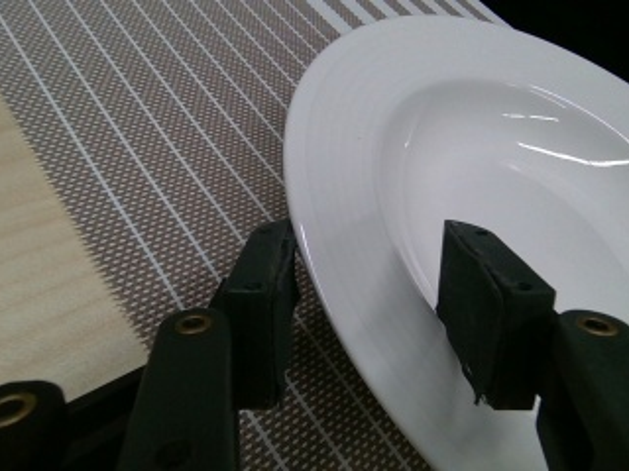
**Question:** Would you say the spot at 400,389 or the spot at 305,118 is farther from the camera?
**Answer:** the spot at 305,118

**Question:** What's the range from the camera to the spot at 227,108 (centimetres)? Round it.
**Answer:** 17 centimetres

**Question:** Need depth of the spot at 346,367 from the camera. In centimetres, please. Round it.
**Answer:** 12 centimetres

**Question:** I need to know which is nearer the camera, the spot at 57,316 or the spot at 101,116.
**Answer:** the spot at 57,316

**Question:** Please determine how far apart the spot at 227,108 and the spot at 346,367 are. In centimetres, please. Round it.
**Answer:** 11 centimetres

